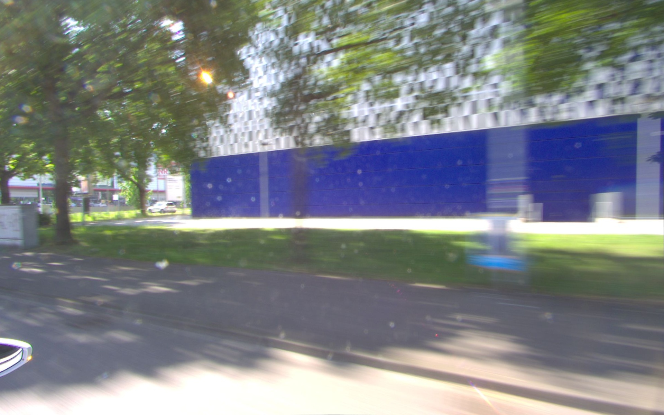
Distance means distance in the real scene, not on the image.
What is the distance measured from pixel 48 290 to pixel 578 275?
963 centimetres

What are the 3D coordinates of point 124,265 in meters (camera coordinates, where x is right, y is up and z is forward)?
(-5.43, -1.31, 8.86)

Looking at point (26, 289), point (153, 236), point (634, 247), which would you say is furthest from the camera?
point (153, 236)

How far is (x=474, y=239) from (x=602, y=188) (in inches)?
432

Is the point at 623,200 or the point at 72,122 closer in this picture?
the point at 72,122

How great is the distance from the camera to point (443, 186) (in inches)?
790

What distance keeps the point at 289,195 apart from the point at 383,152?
753 cm

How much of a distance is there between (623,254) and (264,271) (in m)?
8.83

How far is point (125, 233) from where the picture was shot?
51.8 ft

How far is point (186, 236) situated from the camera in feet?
46.8

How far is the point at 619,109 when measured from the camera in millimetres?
5847

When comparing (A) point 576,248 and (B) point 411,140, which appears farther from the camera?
(B) point 411,140

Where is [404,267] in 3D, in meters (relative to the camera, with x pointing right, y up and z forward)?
(1.60, -1.14, 7.50)

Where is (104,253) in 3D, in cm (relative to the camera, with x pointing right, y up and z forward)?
(-716, -119, 1065)

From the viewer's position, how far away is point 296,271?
7.55 metres

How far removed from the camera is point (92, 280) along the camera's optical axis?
699 centimetres

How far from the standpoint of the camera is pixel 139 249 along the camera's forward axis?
11.0 metres

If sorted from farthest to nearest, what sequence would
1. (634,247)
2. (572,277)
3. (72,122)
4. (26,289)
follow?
(72,122) → (634,247) → (26,289) → (572,277)

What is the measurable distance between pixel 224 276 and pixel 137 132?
11380mm

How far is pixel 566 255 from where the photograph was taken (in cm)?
851

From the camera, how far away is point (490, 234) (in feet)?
18.5

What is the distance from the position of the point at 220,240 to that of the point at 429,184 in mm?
12915

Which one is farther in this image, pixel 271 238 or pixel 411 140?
pixel 411 140
